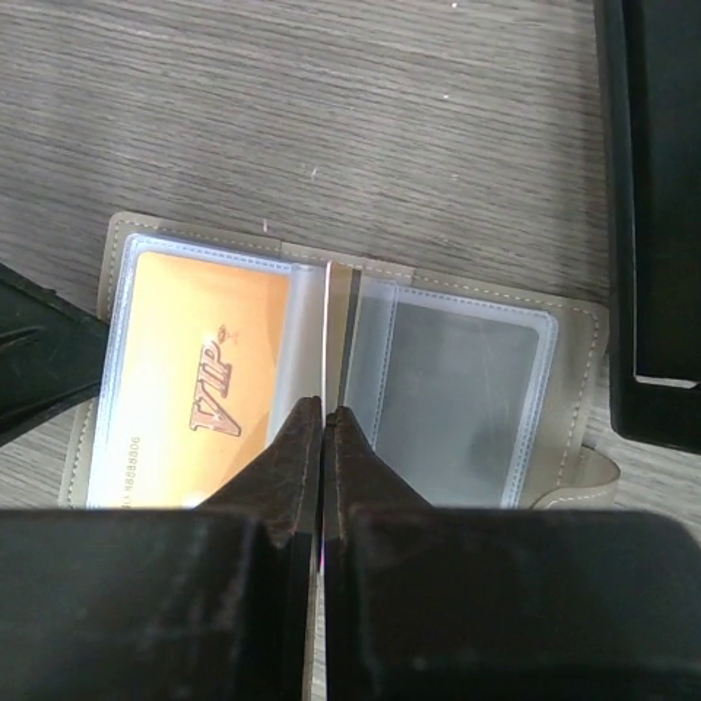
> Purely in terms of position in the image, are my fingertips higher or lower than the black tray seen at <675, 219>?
Lower
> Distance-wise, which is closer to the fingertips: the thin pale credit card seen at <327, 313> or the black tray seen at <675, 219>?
The thin pale credit card
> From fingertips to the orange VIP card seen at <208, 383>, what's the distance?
Roughly 1.7 in
